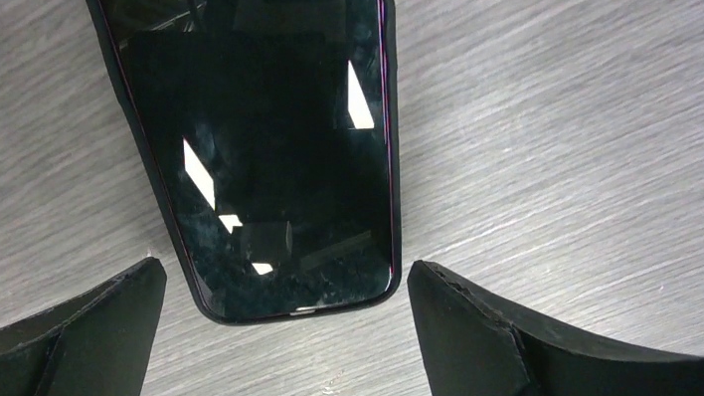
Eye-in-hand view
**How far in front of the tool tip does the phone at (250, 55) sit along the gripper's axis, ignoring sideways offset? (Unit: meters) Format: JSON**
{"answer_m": 0.022}

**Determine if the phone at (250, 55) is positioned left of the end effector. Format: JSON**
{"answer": true}

